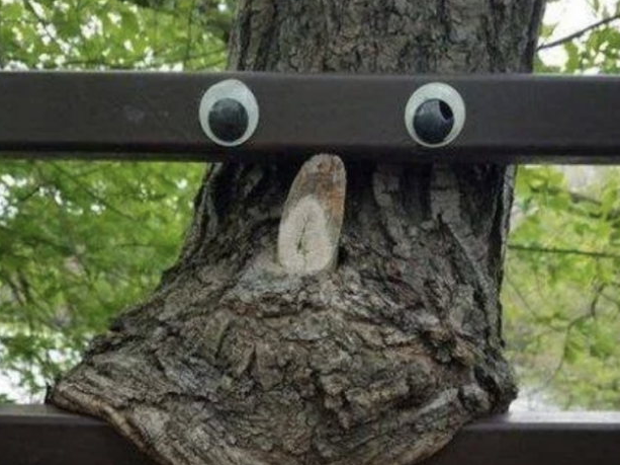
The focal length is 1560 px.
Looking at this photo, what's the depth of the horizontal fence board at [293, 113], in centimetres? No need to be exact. Roughly 174 cm from the viewpoint.
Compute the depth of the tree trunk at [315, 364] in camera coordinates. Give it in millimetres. Roughly 1742 mm.
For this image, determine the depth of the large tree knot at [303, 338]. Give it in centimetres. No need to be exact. Depth: 175 cm.
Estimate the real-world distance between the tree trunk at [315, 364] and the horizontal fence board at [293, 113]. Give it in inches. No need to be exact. Around 11 in.
